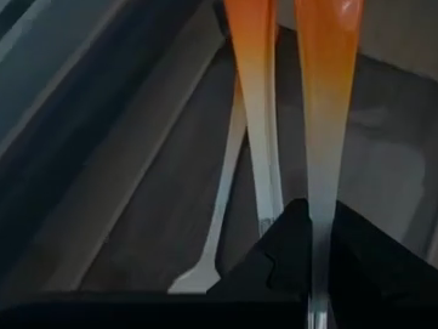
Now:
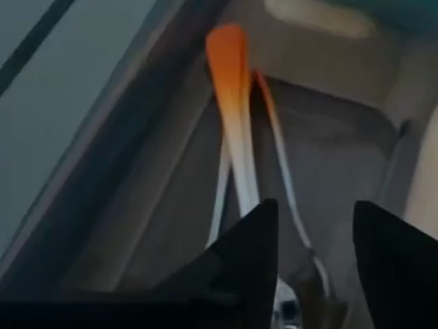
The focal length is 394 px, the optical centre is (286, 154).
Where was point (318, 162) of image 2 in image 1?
[362, 150]
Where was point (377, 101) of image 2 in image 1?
out of view
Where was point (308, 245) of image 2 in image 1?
hidden
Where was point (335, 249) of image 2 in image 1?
hidden
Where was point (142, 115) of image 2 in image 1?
[124, 66]
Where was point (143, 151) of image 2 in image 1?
[123, 115]
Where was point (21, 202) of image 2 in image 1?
out of view
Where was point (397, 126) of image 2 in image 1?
out of view
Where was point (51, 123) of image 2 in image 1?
[1, 67]
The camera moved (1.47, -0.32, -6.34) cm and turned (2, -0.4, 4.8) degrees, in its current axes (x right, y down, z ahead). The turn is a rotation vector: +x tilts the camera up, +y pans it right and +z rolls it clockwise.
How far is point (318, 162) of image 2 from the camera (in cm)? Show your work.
Same point in image 1: (362, 150)
Lens distortion: small
Corrected for the turn = (362, 150) rotated by (-2, 0.4, -4.8) degrees = (365, 157)
Disparity in x = 365 − 318 = 47 px
Pixels from centre = 365 − 286 = 79 px
Depth = (focal length × move right − pixels from centre × move ahead) / disparity = (394 × 1.47 − 79 × (-6.34)) / 47 = (579.18 − (-500.86)) / 47 = 1080.04 / 47 = 23.0 cm
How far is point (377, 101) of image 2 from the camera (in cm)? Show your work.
Same point in image 1: out of view, so can't triangulate
Estimated depth ≈ 24.5 cm
